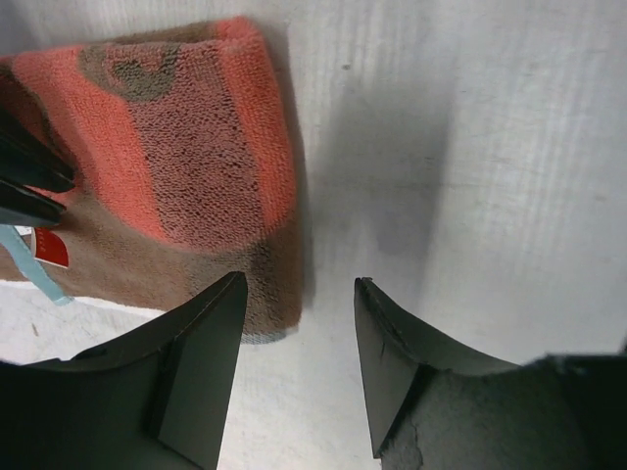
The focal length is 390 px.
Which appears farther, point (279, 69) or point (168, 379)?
point (279, 69)

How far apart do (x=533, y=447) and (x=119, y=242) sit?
19.2 cm

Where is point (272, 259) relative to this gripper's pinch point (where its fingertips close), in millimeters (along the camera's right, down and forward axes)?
(-11, -8, 15)

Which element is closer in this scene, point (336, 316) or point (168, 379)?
point (168, 379)

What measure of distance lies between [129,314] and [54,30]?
0.510ft

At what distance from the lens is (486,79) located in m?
0.13

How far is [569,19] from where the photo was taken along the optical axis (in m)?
0.11

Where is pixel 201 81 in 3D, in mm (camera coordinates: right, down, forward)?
(-38, -55, 134)

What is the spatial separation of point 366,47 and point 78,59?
10.8cm

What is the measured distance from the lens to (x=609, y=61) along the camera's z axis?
0.374 ft

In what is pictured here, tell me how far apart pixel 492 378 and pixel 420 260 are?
0.409 ft

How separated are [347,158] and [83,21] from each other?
0.411 ft

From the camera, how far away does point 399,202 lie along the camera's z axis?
154 millimetres

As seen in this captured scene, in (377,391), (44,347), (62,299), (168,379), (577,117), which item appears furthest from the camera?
(44,347)

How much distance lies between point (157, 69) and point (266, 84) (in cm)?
3.9

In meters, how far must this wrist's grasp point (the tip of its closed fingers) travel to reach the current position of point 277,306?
0.03

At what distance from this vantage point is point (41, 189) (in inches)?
6.78

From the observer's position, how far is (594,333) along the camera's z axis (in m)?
0.15

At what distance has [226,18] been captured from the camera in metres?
0.14

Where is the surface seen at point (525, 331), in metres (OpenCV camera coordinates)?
(0.091, 0.039, 0.162)

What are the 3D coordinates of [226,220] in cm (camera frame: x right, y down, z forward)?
(-3.5, -0.8, 15.8)

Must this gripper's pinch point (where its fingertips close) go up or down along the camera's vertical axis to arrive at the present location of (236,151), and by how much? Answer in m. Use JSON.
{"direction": "up", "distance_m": 0.050}

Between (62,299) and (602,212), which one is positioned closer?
(602,212)

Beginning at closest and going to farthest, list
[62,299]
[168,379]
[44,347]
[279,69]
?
1. [168,379]
2. [279,69]
3. [62,299]
4. [44,347]

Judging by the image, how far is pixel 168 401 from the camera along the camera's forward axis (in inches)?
2.86

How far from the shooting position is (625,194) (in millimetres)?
128

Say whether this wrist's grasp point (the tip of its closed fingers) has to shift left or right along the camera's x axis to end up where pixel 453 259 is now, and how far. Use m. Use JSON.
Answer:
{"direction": "right", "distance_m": 0.063}
